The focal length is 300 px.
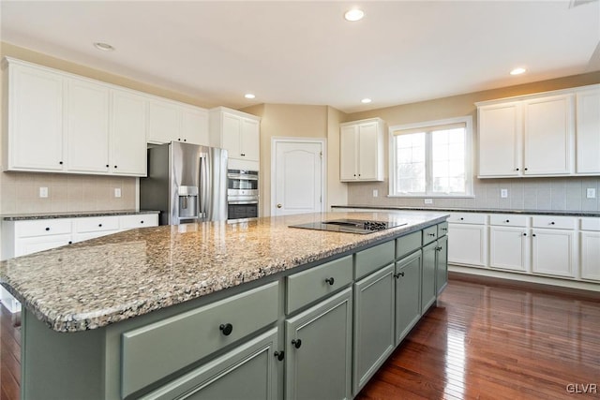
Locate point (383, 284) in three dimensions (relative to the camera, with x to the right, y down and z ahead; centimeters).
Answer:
(49, 49, 174)

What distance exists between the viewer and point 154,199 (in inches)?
149

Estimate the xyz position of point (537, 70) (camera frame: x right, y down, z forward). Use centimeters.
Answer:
(288, -157, 362)

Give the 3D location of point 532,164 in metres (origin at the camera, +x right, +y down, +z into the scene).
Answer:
(2.96, -0.45, 3.79)

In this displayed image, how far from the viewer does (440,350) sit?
2.14m

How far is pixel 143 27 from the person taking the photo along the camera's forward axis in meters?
2.73

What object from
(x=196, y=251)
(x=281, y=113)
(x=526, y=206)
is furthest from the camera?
(x=281, y=113)

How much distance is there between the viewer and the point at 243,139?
4719 mm

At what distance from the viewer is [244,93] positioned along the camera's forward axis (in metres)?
4.48

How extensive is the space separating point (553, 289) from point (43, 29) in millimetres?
6006

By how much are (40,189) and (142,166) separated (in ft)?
3.34

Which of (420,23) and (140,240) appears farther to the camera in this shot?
(420,23)

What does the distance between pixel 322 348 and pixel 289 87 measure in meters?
3.74

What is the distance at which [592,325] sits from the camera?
2.55 meters

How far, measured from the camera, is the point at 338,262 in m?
1.34

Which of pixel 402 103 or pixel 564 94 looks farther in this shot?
pixel 402 103

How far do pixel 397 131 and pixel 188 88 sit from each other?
341 centimetres

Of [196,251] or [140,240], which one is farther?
[140,240]

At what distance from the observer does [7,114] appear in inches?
112

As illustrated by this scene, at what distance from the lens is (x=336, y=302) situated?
4.33 ft

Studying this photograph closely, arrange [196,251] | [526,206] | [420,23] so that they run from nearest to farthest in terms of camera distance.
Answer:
1. [196,251]
2. [420,23]
3. [526,206]

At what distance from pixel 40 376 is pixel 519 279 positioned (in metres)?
4.63

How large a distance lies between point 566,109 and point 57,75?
5.73 meters
